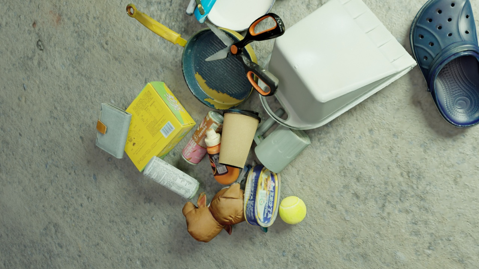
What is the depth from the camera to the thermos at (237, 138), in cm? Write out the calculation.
Opposite edges: (242, 109), (236, 167)
True size across the view ≈ 13.7 cm
Size in pixels = √((242 − 236)² + (167 − 109)²) = 58 px
Focal length ≈ 340 px
Distance from the camera = focal length × true size / size in pixels = 340 × 13.7 / 58 = 80.3 cm
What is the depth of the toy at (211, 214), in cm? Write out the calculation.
Opposite edges: (182, 213), (243, 195)
True size across the view ≈ 16.3 cm
Size in pixels = √((243 − 182)² + (213 − 195)²) = 64 px
Distance from the camera = focal length × true size / size in pixels = 340 × 16.3 / 64 = 86.6 cm
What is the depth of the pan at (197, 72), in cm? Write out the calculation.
Opposite edges: (133, 4), (219, 109)
True size across the view ≈ 32.5 cm
Size in pixels = √((219 − 133)² + (109 − 4)²) = 136 px
Distance from the camera = focal length × true size / size in pixels = 340 × 32.5 / 136 = 81.2 cm
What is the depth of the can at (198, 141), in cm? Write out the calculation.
Opposite edges: (220, 113), (187, 162)
True size across the view ≈ 15.3 cm
Size in pixels = √((220 − 187)² + (162 − 113)²) = 59 px
Distance from the camera = focal length × true size / size in pixels = 340 × 15.3 / 59 = 88.2 cm
